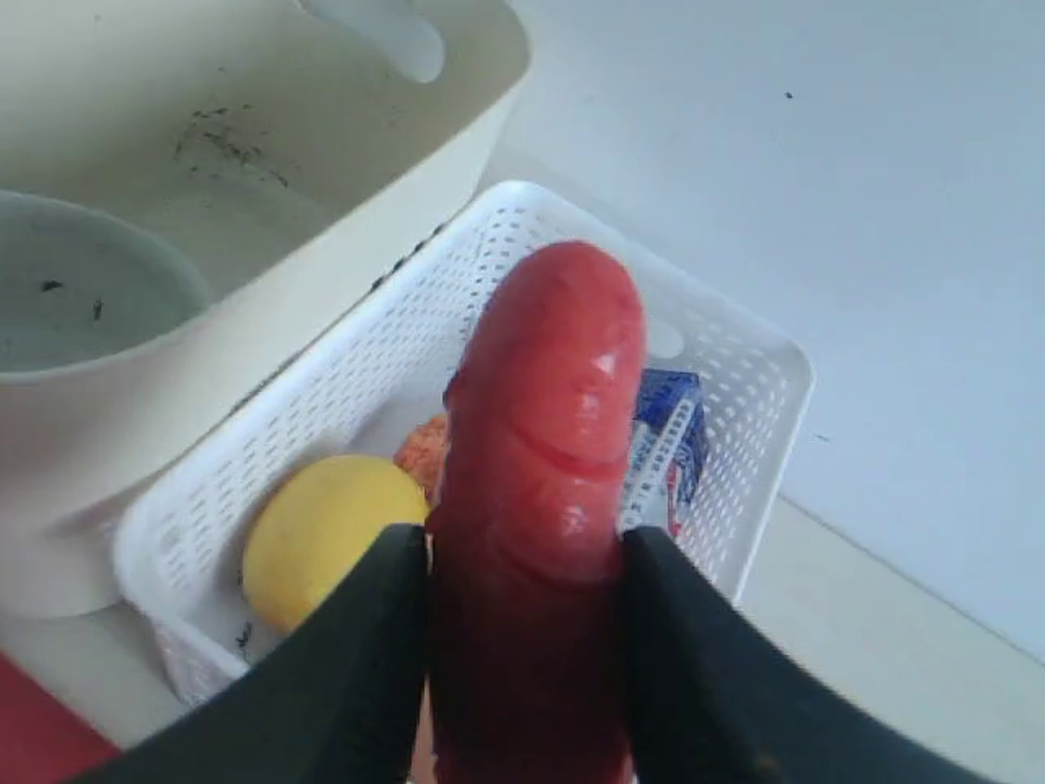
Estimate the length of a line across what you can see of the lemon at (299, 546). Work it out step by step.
Physical span: about 6.1 cm
Endpoints: (243, 594), (396, 466)
Span in the image = sqrt((396 - 243)^2 + (594 - 466)^2) = 199 px
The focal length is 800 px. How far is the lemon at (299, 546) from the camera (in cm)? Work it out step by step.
Depth = focal length * physical span / span in the image = 800 * 6.1 / 199 = 24.5 cm
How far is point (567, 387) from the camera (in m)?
0.103
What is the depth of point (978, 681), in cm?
34.4
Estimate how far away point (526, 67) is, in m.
0.275
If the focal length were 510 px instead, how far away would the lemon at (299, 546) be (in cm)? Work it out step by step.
Depth = focal length * physical span / span in the image = 510 * 6.1 / 199 = 15.6 cm
